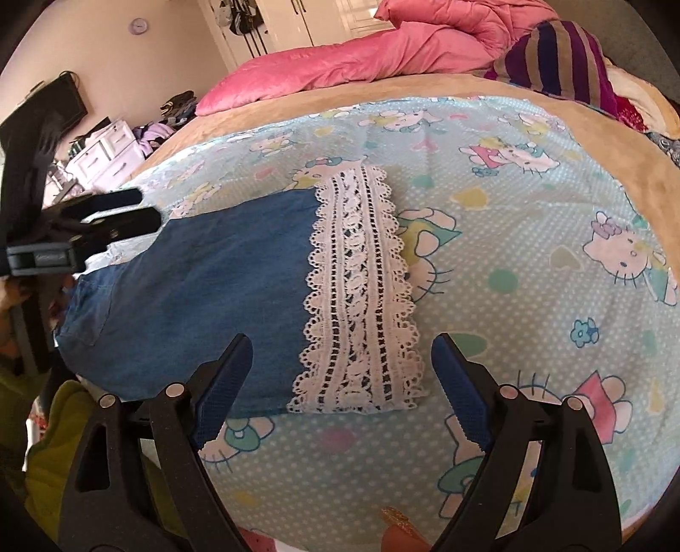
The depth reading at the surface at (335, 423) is 4.8 inches.
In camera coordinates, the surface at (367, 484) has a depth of 3.8 inches.
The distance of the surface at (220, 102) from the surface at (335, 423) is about 54.8 inches.
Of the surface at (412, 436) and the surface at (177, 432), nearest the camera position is the surface at (177, 432).
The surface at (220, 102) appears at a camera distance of 39.3 inches.
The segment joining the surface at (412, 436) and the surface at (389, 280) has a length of 3.7 inches.
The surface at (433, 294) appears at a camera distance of 6.2 inches.
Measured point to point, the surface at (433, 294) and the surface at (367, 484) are 4.6 inches apart.
